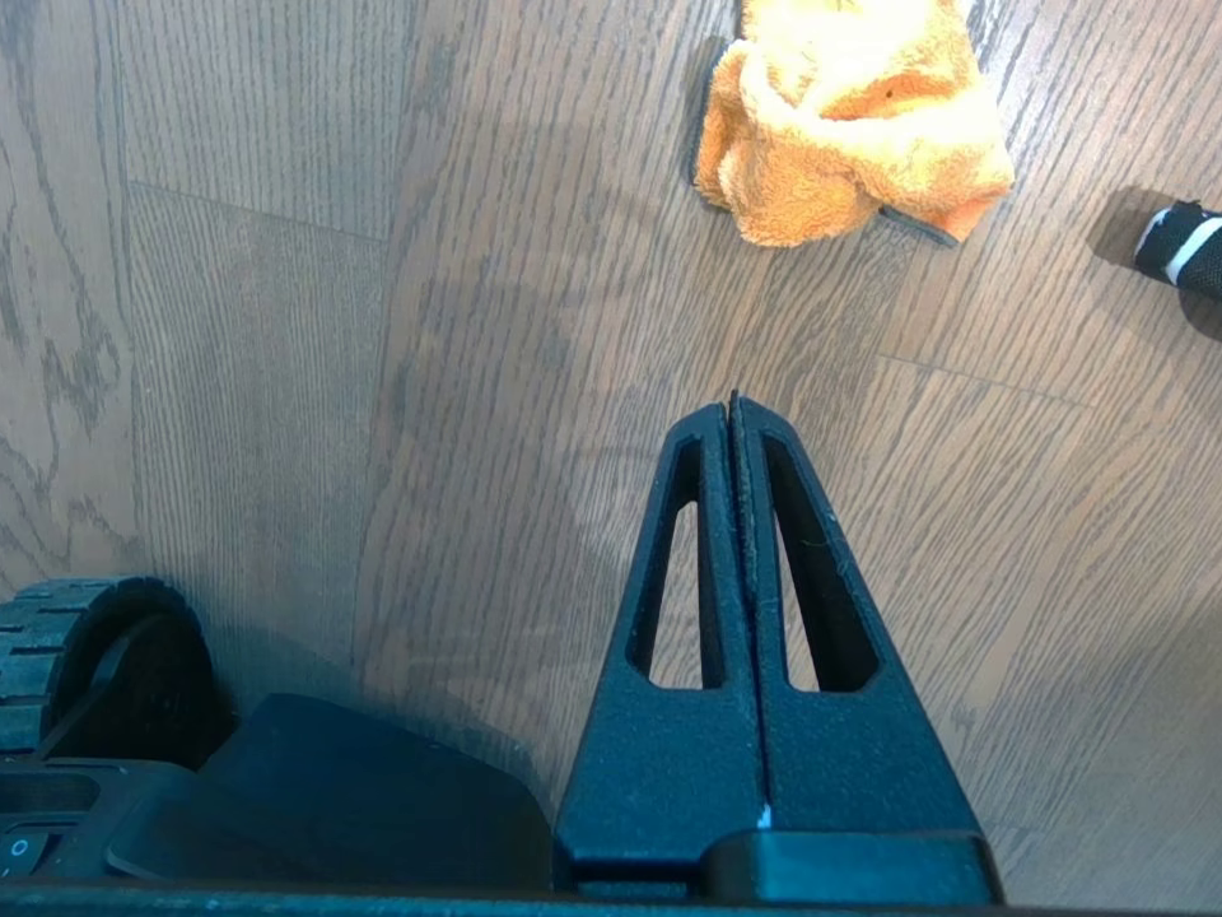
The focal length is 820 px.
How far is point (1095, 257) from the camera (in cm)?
40.3
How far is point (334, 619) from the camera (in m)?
0.502
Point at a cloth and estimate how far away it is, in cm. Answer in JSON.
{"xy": [854, 129], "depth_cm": 30.3}
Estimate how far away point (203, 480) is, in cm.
46.1
